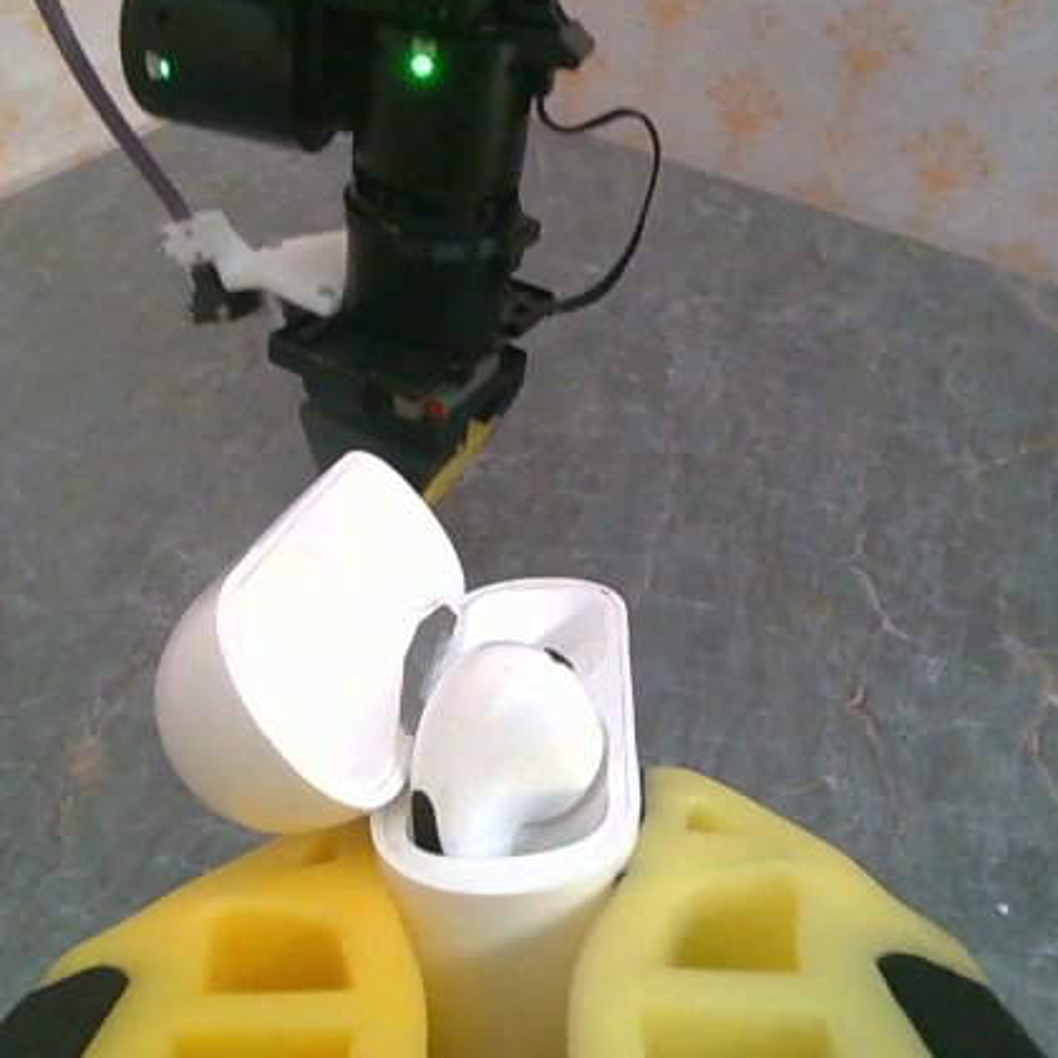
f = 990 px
Look at the lid: is the seated earbud to its left or its right in the photo? Format: JSON
=> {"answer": "right"}
Quick one: the lid wider than 2 inches? Format: JSON
=> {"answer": false}
